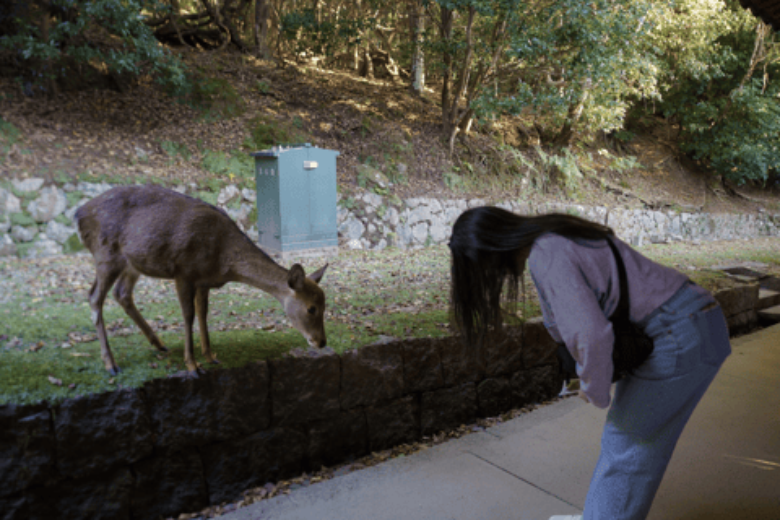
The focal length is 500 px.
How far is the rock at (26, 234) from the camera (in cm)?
598.8
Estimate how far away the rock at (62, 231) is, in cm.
620.7
